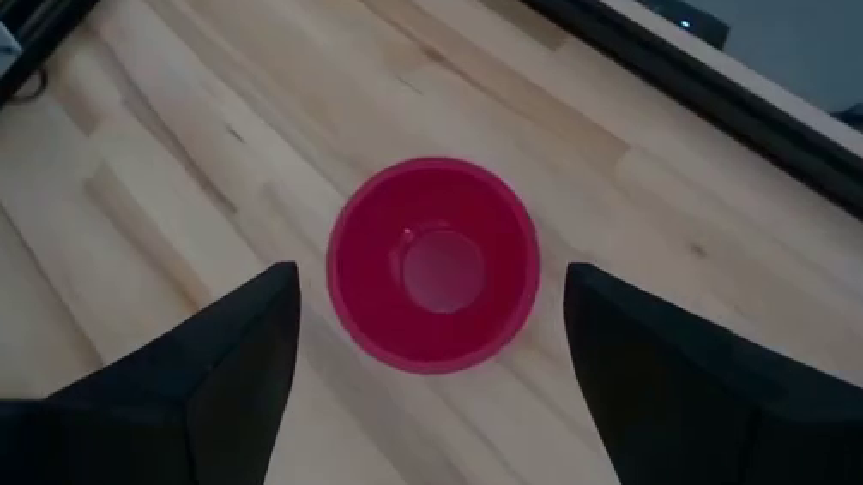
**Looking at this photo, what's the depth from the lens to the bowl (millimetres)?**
346

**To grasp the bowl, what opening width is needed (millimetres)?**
112

